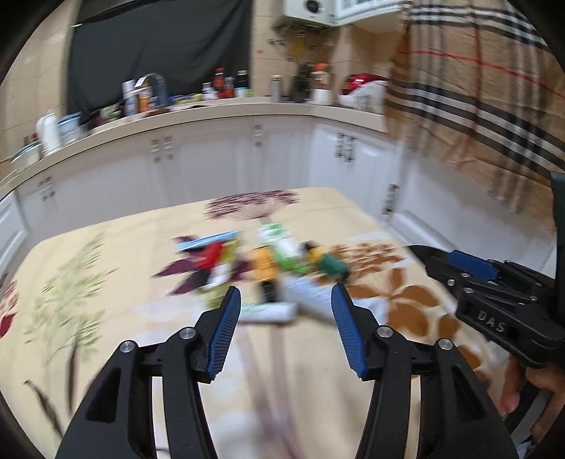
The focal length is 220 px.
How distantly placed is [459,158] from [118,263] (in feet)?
2.304

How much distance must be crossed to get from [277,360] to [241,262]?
13.0cm

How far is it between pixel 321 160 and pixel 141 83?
3.861ft

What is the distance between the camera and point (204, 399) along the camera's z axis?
0.419 feet

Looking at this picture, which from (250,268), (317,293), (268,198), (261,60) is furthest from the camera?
(261,60)

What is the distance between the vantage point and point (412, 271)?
0.251 m

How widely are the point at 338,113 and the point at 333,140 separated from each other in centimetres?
14.6

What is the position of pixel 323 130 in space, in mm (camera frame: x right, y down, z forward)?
(193, -540, 990)

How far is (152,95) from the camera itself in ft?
3.406

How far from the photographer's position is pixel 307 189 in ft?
1.450

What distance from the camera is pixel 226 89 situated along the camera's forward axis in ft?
4.123

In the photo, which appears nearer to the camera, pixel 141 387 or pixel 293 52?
pixel 141 387

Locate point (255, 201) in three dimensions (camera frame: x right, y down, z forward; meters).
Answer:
(-0.054, -0.066, 0.392)

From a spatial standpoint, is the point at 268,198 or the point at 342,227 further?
the point at 268,198

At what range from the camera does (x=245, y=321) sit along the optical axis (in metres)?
0.190

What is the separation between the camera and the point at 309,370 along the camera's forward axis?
6.15 inches

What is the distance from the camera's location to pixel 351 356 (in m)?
0.070

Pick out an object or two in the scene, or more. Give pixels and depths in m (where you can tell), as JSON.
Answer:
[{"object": "checked curtain", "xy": [476, 95]}, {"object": "long beige counter", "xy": [219, 115], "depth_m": 0.846}]
